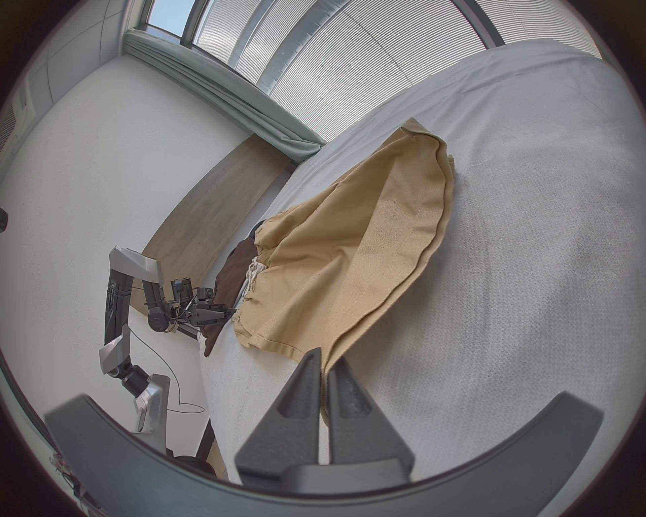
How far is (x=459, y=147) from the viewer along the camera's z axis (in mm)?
160

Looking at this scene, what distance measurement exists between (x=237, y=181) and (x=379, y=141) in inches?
40.80

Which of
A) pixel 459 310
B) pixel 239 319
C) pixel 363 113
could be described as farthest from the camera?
pixel 363 113

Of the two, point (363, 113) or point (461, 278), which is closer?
point (461, 278)

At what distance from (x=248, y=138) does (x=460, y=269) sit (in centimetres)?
157.4

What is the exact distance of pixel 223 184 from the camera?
3.331 feet

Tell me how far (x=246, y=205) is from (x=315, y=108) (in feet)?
2.717

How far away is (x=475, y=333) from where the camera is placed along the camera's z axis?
7.7 centimetres

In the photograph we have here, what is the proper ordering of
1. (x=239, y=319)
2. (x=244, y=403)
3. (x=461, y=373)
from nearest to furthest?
(x=461, y=373), (x=244, y=403), (x=239, y=319)

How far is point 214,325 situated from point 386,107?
3.566 ft

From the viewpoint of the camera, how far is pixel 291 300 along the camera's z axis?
197 mm

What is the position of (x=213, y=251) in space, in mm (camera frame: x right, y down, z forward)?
(-649, -40, 931)

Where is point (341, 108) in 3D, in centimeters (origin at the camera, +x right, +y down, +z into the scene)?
(12.8, -100.1, 93.9)

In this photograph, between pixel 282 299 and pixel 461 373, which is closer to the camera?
pixel 461 373

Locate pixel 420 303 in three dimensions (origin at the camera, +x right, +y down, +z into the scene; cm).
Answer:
(7.3, 3.3, 11.7)

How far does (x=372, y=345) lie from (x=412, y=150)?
163 mm

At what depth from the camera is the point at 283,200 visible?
80.8cm

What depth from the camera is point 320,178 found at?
0.564 metres

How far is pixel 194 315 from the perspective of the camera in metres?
0.327

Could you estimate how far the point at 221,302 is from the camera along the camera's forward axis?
506mm

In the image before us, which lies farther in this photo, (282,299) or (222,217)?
(222,217)

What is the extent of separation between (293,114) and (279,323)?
140.4 cm

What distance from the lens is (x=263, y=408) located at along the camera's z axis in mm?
166
